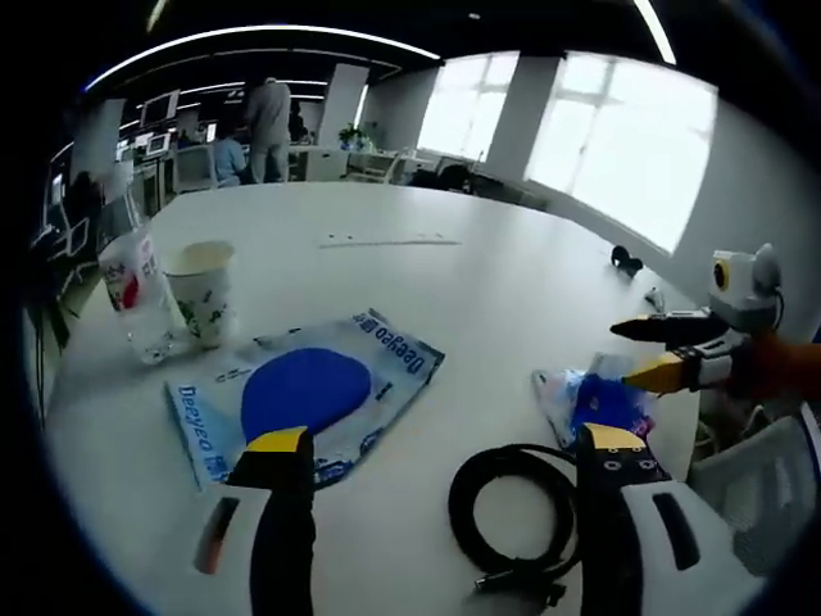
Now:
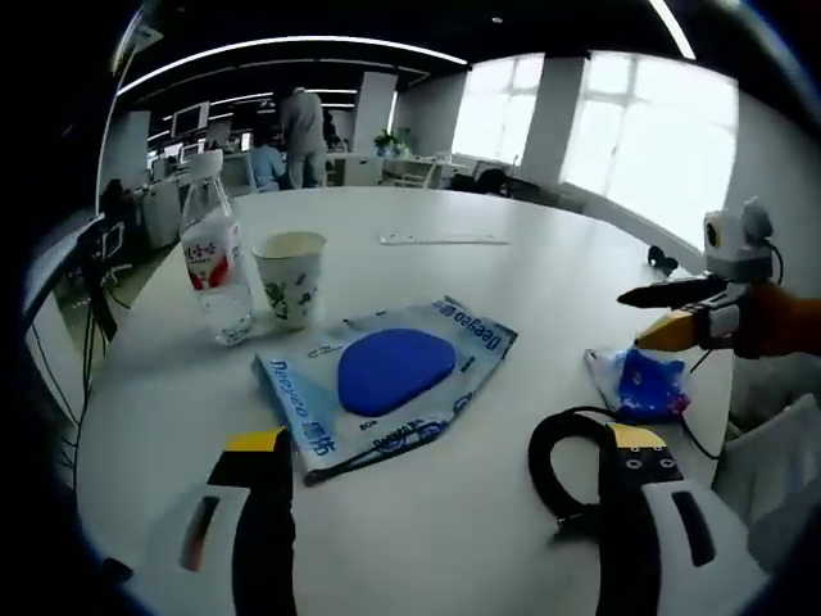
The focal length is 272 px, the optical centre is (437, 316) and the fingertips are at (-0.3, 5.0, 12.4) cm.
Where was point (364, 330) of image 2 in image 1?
[275, 350]
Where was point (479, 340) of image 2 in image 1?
[400, 362]
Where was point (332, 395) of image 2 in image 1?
[236, 427]
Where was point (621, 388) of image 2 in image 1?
[574, 419]
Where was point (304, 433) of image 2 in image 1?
[207, 468]
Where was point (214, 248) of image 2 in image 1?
[124, 268]
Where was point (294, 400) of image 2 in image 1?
[198, 431]
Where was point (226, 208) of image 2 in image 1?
[134, 224]
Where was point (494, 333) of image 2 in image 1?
[417, 353]
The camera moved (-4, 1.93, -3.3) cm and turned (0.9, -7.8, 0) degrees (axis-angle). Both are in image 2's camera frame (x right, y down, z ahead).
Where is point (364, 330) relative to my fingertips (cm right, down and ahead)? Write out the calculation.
Match in image 1: (275, 350)
Lens distortion: too large to triangulate
Estimated depth ≈ 24.8 cm
Right of the camera = (x - centre x) * depth / focal length = (364 - 437) * 24.8 / 272 = -6.7 cm
Down from the camera = (y - centre y) * depth / focal length = (330 - 316) * 24.8 / 272 = 1.3 cm
From the fingertips = (right, down, depth) - fingertips = (-6.7, 1.3, 24.8) - (-0.3, 5.0, 12.4) = (-6.4, -3.7, 12.4) cm
Between the fingers? no
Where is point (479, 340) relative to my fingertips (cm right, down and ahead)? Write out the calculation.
Match in image 1: (400, 362)
Lens distortion: small
With the camera's turn undone = (400, 362) rotated by (-0.9, 7.8, 0) degrees = (437, 366)
Parallax in x = 437 - 479 = -42 px
Pixels from centre = 437 - 437 = 0 px
Depth = (focal length * move right - pixels from centre * move ahead) / parallax = (272 * (-4) - 0 * (-3.3)) / (-42) = (-1088 - 0) / (-42) = -1088 / (-42) = 25.9 cm
Right of the camera = (x - centre x) * depth / focal length = (479 - 437) * 25.9 / 272 = 4.0 cm
Down from the camera = (y - centre y) * depth / focal length = (340 - 316) * 25.9 / 272 = 2.3 cm
From the fingertips = (right, down, depth) - fingertips = (4.0, 2.3, 25.9) - (-0.3, 5.0, 12.4) = (4.3, -2.7, 13.5) cm
Between the fingers? no
